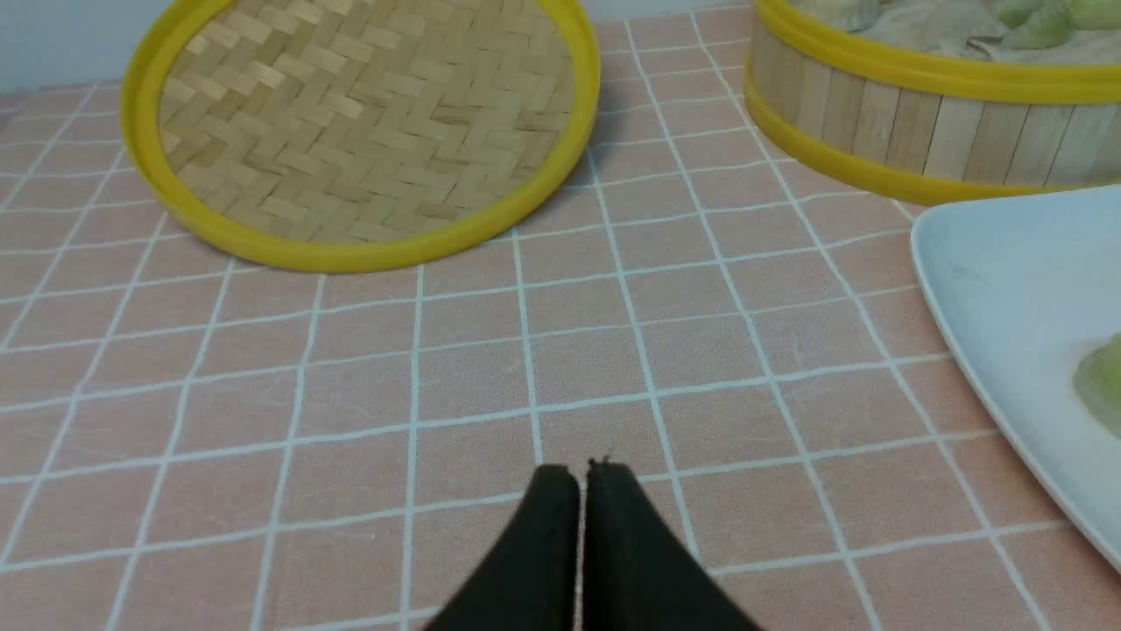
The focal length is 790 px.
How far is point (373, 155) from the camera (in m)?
0.44
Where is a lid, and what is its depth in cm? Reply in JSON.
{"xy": [359, 131], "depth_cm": 45.6}
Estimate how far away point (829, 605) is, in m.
0.25
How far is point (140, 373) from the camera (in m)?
0.34
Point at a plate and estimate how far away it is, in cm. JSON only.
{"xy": [1006, 280], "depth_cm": 34.1}
